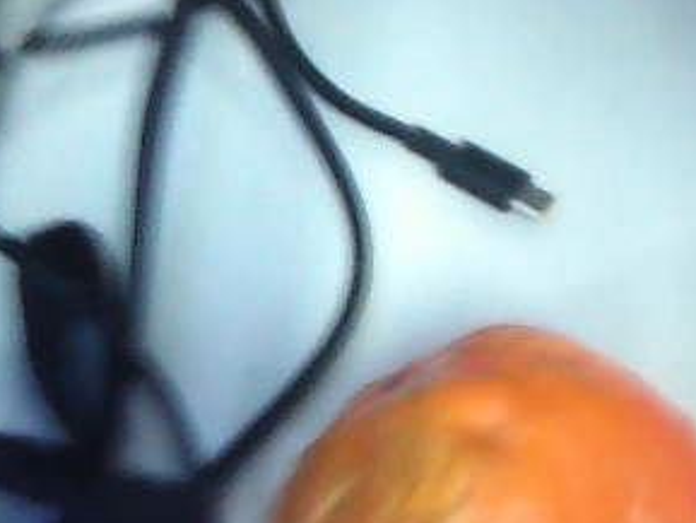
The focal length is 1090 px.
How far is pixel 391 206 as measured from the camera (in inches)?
9.36

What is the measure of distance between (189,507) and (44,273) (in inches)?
2.26

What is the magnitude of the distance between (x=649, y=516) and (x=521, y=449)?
19mm

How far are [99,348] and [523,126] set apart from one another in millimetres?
100

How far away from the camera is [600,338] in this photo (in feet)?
0.709

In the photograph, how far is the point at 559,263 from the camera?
8.78 inches

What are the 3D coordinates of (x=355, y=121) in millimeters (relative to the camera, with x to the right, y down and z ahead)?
(2, -31, 245)

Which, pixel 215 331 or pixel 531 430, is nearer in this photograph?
pixel 531 430

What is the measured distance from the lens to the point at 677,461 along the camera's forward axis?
15.0 cm

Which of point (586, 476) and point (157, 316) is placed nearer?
point (586, 476)

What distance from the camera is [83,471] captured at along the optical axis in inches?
8.94

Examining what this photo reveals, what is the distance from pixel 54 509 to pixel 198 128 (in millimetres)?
89

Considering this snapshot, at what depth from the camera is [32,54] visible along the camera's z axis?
0.879 ft

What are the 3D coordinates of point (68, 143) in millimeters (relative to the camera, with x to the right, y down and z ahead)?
(-64, -27, 265)

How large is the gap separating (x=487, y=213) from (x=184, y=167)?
7.2cm

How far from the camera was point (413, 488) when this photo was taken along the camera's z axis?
5.73 inches

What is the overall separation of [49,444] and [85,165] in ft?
0.220

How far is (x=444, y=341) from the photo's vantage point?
22.6cm

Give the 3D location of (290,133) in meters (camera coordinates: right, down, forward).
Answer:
(-0.013, -0.029, 0.249)

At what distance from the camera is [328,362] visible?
0.753ft

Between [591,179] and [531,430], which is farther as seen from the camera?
[591,179]
